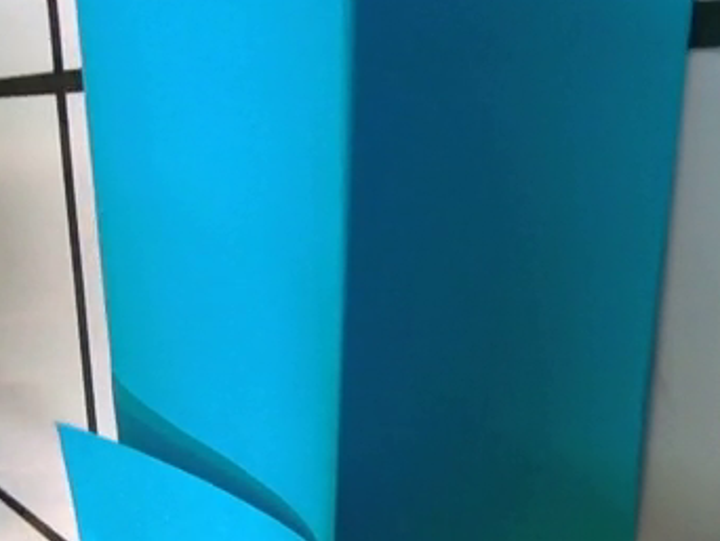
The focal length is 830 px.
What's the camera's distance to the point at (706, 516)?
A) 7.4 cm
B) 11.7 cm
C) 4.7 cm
A
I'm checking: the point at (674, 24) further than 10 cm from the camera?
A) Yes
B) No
B
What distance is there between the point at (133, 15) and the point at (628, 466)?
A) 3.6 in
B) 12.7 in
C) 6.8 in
A
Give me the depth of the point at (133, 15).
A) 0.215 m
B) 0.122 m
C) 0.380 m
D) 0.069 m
B
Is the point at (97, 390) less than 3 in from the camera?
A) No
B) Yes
A
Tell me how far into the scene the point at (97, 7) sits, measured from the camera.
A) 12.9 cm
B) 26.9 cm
A
